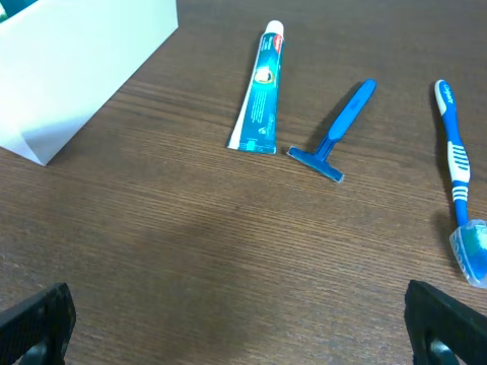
> Which way should I jog the tool to line it up with the toothpaste tube, left or right?
My answer: right.
> how much further forward from the jaw tips to the toothpaste tube
Estimated 6.4 inches.
